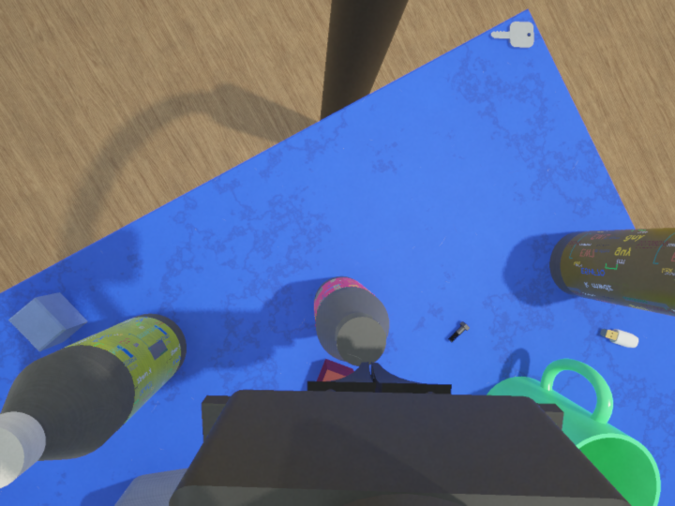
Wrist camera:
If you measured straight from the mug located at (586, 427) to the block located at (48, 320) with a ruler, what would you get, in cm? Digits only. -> 43.0
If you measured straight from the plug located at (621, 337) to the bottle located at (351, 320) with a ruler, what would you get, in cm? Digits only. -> 31.7
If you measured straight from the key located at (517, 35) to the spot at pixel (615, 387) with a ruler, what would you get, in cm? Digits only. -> 37.3
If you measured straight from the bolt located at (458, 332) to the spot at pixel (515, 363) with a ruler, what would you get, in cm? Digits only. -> 7.3
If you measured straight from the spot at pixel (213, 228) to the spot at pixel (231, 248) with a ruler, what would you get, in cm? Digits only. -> 2.5
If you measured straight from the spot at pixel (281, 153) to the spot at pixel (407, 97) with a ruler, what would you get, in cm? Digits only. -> 13.2
